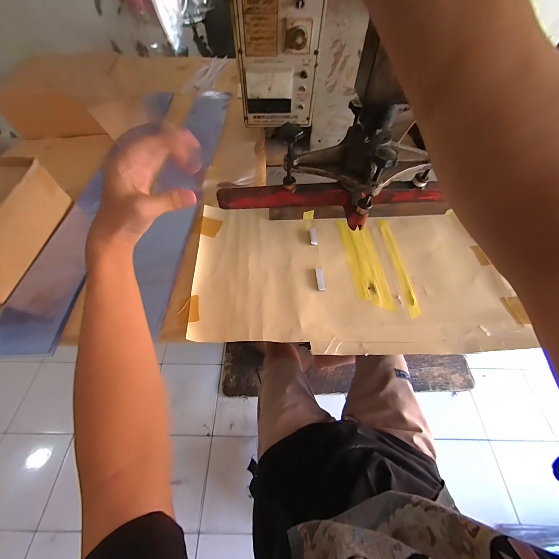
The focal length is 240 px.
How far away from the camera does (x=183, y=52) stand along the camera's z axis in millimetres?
1500

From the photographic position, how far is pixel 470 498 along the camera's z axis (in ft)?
3.683

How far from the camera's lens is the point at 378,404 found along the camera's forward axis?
20.45 inches

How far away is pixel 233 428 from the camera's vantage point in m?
1.123

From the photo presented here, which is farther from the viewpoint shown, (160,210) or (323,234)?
(323,234)

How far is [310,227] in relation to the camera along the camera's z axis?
0.487m

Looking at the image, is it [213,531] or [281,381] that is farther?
[213,531]

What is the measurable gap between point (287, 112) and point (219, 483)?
1363mm

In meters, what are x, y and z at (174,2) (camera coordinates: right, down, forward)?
(-0.571, -1.502, 1.305)

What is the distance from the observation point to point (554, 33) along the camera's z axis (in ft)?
4.434

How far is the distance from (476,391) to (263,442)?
127.8cm

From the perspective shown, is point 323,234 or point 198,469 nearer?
point 323,234

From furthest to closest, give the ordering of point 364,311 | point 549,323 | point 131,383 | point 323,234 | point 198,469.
point 198,469 > point 323,234 > point 364,311 > point 131,383 > point 549,323

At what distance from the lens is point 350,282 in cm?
42.5

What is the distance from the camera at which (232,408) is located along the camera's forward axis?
46.18 inches

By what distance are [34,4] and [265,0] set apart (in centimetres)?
195.8

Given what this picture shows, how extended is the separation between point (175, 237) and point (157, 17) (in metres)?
1.692

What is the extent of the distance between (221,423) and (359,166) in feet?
3.998

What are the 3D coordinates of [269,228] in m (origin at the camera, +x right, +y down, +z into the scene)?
(-0.021, -0.104, 0.490)

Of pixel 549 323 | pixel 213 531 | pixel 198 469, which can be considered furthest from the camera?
pixel 198 469

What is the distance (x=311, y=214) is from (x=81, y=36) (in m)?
2.059

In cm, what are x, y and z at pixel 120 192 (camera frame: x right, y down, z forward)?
(-16.5, -9.0, 24.9)

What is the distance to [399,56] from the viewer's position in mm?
149
